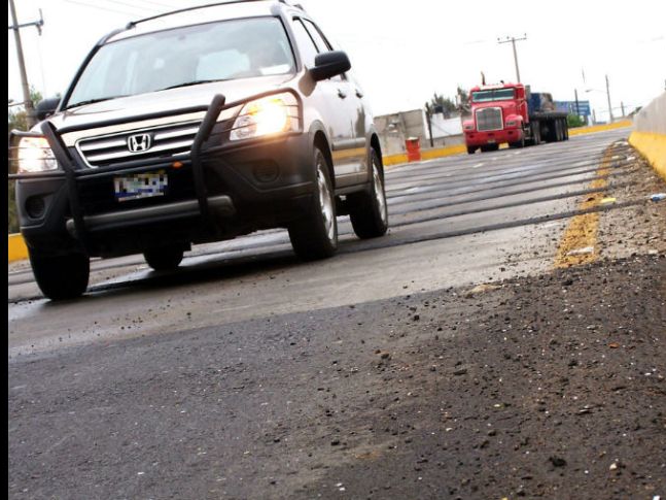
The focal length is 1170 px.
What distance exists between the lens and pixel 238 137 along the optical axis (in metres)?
8.16

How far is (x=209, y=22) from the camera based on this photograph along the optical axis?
9.38m

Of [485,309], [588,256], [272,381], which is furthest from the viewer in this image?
[588,256]

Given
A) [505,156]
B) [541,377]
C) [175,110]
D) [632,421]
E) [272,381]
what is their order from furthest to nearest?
1. [505,156]
2. [175,110]
3. [272,381]
4. [541,377]
5. [632,421]

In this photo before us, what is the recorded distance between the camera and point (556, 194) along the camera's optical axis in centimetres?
1273

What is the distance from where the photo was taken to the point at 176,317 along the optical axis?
268 inches

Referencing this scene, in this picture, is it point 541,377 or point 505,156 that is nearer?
point 541,377

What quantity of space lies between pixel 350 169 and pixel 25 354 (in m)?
4.25

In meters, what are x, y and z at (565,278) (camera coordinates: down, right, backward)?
(0.14, 1.14, -5.70)

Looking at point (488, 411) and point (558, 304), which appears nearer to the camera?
point (488, 411)

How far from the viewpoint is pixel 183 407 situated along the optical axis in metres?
4.12

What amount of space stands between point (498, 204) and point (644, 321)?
8.32 m

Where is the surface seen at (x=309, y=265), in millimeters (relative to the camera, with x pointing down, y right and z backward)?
(116, -178, -8806)

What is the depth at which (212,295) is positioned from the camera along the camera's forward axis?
25.4 feet

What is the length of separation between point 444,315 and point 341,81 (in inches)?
212

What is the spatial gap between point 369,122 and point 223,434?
7.53 metres

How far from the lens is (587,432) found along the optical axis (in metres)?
2.96

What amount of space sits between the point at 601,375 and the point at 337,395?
0.91 meters

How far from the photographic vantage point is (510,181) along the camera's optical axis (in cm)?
1723

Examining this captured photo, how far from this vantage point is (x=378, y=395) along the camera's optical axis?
3876 millimetres

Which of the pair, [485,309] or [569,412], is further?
[485,309]

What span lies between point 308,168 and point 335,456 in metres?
5.32

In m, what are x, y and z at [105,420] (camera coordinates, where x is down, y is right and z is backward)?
(0.60, -0.80, -4.12)
